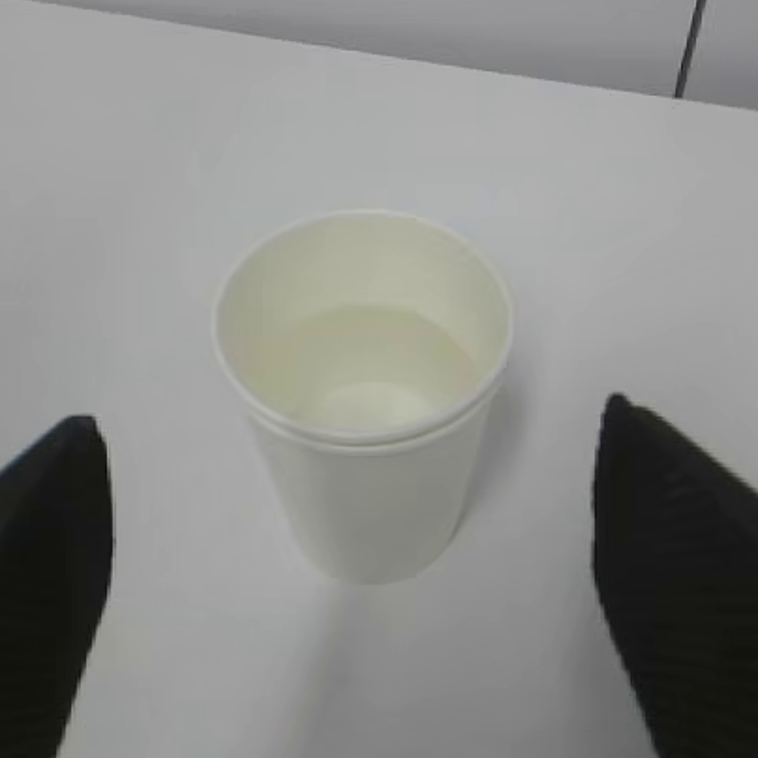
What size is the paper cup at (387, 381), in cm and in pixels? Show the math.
True size ≈ 10.0 cm
Endpoints: (317, 217), (452, 531)
Apparent size = √((452 − 317)² + (531 − 217)²) = 342 px
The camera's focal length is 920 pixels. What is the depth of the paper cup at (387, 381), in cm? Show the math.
Distance = focal length × true size ÷ apparent size = 920 × 10.0 ÷ 342 = 26.9 cm
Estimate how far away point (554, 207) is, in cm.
38.1
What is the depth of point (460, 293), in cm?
25.1
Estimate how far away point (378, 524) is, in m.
0.243
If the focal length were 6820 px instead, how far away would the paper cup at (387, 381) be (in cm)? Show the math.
Distance = focal length × true size ÷ apparent size = 6820 × 10.0 ÷ 342 = 199.4 cm
